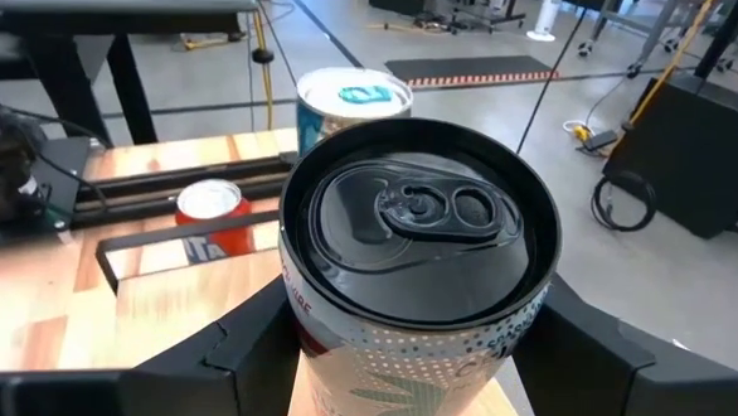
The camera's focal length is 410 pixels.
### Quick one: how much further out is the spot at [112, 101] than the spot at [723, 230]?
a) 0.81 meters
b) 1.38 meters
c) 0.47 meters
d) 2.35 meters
c) 0.47 meters

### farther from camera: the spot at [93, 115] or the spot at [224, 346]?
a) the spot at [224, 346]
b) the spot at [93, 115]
b) the spot at [93, 115]

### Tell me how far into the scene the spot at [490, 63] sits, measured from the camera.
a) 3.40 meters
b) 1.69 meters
a) 3.40 meters

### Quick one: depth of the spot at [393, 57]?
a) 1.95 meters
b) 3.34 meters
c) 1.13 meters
b) 3.34 meters

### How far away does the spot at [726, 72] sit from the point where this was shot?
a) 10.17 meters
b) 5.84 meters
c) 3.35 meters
c) 3.35 meters

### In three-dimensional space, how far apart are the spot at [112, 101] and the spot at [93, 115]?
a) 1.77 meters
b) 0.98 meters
a) 1.77 meters

